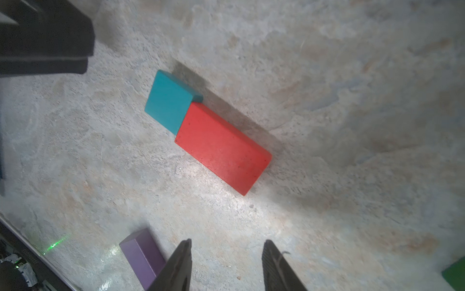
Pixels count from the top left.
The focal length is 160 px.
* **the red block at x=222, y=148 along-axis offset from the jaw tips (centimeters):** 3
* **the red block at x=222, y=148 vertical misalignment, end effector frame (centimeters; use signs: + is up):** 4
